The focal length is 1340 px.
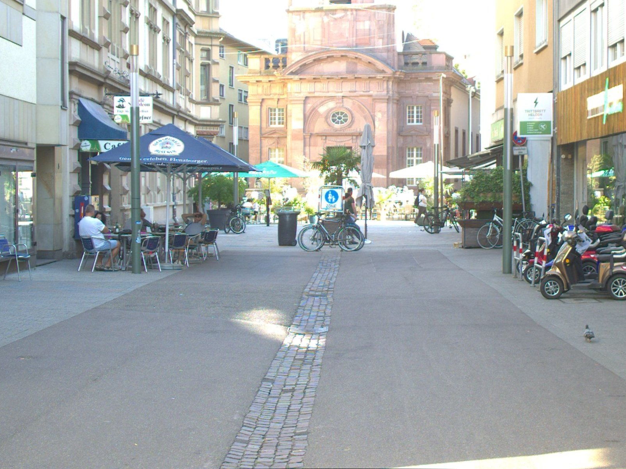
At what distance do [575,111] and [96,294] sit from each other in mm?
13455

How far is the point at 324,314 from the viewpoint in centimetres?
1870

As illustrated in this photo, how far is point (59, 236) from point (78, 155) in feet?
7.30

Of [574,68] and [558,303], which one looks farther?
[574,68]

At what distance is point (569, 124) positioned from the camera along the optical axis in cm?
3117

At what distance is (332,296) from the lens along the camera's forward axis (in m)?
21.4

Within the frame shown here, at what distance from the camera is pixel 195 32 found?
52504 mm

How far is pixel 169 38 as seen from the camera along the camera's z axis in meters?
45.4

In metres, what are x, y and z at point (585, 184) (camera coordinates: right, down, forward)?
(6.30, -1.15, 30.95)

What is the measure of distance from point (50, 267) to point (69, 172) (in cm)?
336

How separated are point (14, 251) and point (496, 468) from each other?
1718 cm

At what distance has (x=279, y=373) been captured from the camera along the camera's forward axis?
12.4m

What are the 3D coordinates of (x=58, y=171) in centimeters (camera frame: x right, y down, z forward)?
(-569, -139, 3000)

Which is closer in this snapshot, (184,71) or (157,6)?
(157,6)

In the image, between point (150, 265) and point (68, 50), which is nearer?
point (150, 265)

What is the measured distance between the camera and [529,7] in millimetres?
39205

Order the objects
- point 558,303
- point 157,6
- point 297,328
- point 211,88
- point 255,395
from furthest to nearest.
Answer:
point 211,88 > point 157,6 > point 558,303 > point 297,328 > point 255,395

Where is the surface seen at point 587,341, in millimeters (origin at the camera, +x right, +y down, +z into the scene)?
(3017, 1175, 14707)

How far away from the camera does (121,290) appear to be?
71.1 ft

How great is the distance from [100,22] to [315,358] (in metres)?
21.6

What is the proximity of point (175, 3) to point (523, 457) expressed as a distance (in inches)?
1590

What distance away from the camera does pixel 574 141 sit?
1186 inches

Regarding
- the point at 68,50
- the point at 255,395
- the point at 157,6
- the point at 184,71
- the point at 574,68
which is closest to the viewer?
the point at 255,395
